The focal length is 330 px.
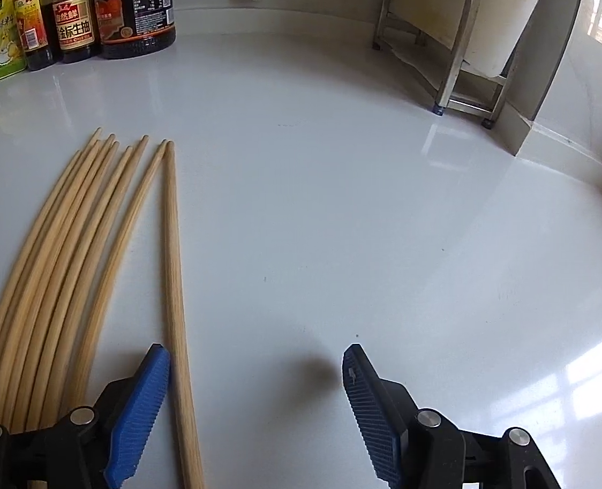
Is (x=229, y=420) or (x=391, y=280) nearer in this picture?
(x=229, y=420)

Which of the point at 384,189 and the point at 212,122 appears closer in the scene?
the point at 384,189

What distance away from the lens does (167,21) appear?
0.320 metres

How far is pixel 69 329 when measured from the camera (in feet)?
0.361

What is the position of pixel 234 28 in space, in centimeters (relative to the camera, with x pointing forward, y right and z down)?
(39.6, -8.3, -31.5)

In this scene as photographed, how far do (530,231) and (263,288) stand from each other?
20.8 centimetres

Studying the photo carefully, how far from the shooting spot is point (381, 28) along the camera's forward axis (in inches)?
15.86

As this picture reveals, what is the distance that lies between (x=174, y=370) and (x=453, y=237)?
0.167m

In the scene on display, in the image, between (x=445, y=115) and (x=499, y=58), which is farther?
(x=445, y=115)

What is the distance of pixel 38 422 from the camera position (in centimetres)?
8.3

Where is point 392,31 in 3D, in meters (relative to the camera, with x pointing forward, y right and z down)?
(0.411, 0.149, -0.322)

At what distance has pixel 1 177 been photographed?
0.554ft

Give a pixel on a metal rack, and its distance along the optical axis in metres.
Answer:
(442, 34), 0.269 metres

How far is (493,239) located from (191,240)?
0.609ft

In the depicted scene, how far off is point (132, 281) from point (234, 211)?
65 millimetres

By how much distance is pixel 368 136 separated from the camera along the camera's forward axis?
0.243 meters

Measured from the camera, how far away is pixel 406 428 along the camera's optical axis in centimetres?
7.0

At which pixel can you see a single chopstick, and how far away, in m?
(180,339), 0.120 m

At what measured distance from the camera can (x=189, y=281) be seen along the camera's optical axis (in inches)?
5.53
